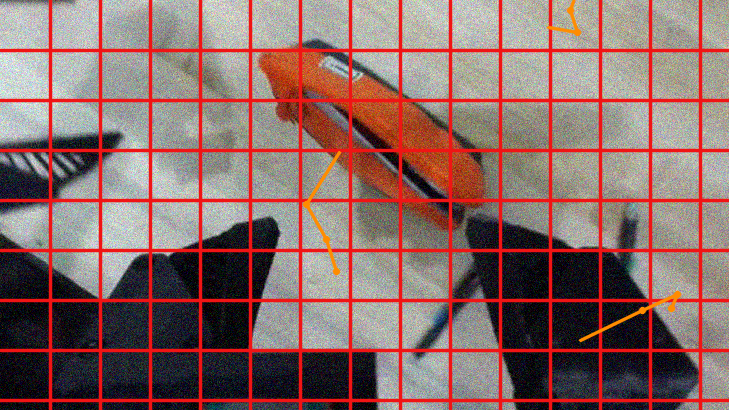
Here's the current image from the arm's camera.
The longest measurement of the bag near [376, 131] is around 22.6cm.
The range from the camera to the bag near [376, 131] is 32.1cm.
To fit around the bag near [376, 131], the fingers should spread 8.6cm.
